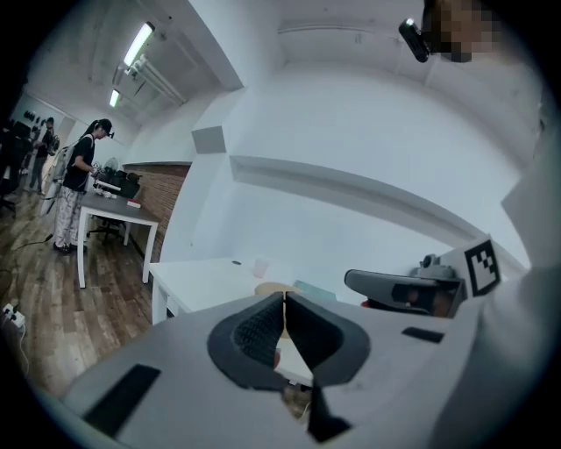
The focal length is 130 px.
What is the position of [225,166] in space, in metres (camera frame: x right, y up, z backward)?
(-0.433, 0.444, -0.928)

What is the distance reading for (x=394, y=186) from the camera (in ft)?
1.868

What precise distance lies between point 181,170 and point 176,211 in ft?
2.698

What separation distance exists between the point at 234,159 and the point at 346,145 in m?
0.818

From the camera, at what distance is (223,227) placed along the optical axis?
1015mm

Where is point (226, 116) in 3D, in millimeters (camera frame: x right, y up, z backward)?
(-407, 792, -772)

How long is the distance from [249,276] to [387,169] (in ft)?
3.208

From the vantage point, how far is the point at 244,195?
1.000 metres

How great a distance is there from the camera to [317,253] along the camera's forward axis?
79.0 centimetres

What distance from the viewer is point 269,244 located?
0.886 m

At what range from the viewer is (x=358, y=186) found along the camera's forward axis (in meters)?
0.744

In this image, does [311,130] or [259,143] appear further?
[259,143]

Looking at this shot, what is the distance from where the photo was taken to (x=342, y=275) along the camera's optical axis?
0.730 metres

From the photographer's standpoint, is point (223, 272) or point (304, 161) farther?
point (304, 161)

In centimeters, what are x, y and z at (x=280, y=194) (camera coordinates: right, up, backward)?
(-1.3, 20.6, -91.1)

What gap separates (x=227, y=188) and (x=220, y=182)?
9.4 cm

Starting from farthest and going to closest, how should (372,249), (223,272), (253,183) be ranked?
(253,183), (372,249), (223,272)

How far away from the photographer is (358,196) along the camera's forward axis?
0.759 meters

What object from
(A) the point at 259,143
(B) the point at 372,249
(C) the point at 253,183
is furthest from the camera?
(C) the point at 253,183

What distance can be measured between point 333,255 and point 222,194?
0.922 meters

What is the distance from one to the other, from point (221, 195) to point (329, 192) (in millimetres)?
802

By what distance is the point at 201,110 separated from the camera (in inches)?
53.42

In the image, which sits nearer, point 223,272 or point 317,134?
point 223,272
